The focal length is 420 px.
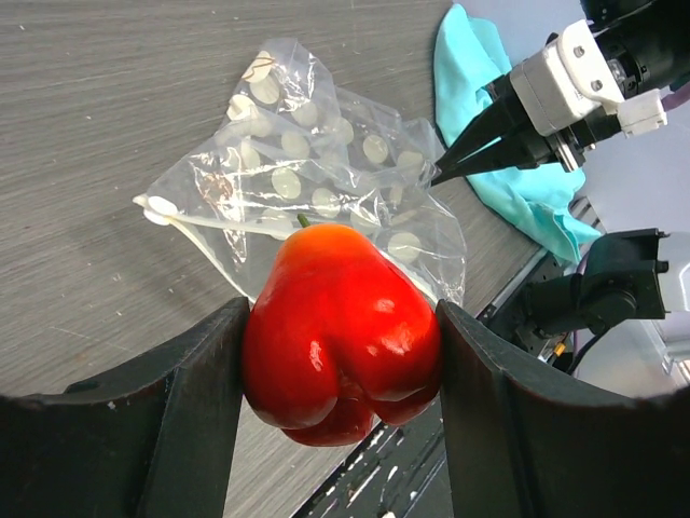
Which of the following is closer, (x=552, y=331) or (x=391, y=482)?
(x=391, y=482)

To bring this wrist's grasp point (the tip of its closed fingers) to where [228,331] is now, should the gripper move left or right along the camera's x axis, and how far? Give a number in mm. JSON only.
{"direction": "left", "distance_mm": 30}

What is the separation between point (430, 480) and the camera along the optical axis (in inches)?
13.88

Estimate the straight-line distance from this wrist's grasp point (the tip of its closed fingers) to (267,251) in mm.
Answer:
190

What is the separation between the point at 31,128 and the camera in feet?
0.863

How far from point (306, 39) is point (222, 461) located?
1.400ft

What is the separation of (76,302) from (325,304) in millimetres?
204

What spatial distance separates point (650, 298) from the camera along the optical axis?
386mm

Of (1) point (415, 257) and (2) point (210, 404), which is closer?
(2) point (210, 404)

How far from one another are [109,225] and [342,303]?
0.726ft

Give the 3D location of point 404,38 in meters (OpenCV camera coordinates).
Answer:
(0.076, -0.286, 0.540)

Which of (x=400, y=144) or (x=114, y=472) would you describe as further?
(x=400, y=144)

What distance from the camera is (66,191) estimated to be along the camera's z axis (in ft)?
0.866

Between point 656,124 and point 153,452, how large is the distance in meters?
0.254

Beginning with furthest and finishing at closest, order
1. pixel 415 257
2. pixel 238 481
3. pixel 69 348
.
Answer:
1. pixel 415 257
2. pixel 238 481
3. pixel 69 348

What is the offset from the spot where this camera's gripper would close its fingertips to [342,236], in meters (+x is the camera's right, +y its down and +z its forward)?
(0.001, -0.026, 0.006)

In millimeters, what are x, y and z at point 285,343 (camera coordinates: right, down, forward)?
(-16, 22, 112)

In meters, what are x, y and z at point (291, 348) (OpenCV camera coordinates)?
(-0.014, 0.023, 0.112)

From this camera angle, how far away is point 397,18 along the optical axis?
544 millimetres

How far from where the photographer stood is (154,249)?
0.284m

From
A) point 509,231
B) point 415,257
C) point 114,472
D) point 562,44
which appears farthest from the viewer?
point 509,231

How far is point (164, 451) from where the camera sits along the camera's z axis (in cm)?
7.7

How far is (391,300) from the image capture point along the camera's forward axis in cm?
11.8

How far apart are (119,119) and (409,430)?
33.1 centimetres

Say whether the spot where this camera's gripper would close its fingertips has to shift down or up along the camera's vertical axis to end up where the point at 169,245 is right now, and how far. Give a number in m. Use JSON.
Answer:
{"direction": "up", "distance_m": 0.028}

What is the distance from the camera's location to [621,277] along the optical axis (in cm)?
39.4
